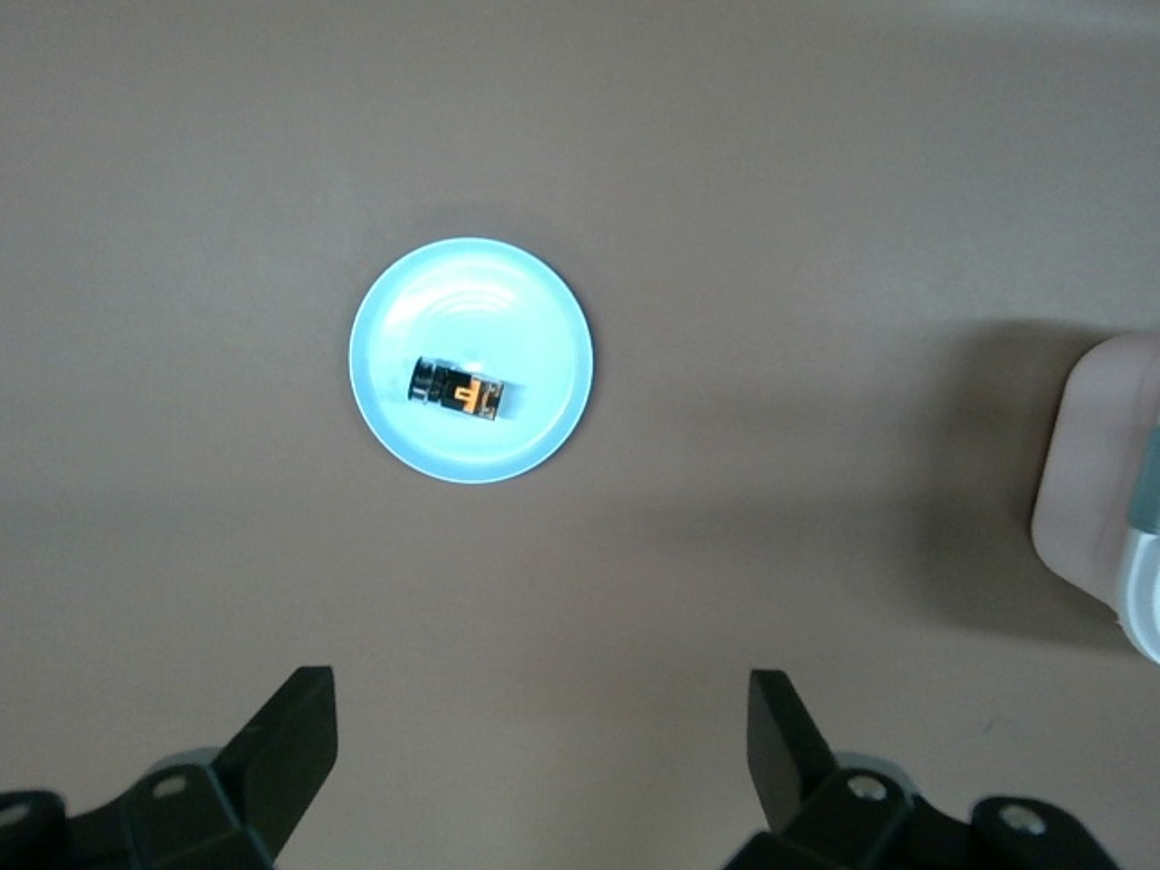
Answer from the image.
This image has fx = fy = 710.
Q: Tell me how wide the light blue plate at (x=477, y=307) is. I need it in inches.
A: About 7.2 in
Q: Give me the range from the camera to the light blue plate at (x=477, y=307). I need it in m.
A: About 0.539 m
